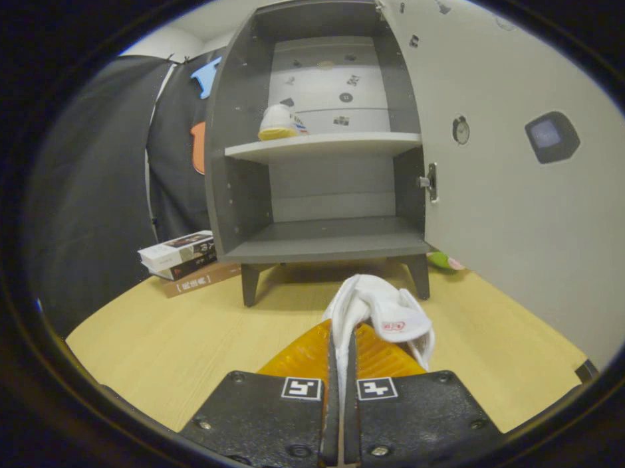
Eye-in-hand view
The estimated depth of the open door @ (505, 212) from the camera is 12.8 centimetres.
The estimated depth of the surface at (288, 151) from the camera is 36.9 centimetres.
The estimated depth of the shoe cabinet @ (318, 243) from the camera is 36.9 centimetres.
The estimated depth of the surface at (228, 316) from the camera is 36.0 centimetres.
